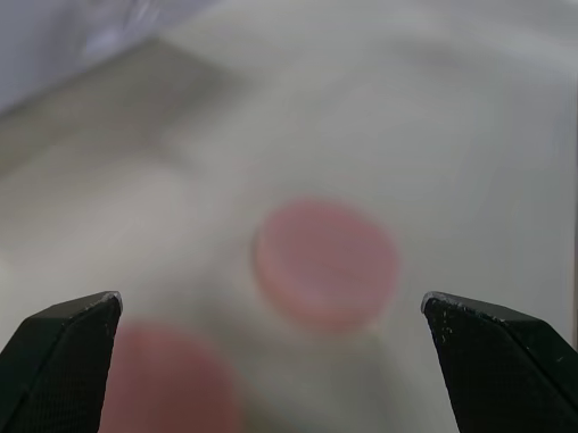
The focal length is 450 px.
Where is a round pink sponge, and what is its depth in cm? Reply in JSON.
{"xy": [327, 264], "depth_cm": 17.0}
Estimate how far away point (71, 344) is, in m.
0.07
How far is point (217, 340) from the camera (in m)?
0.15
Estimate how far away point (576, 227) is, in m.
0.22
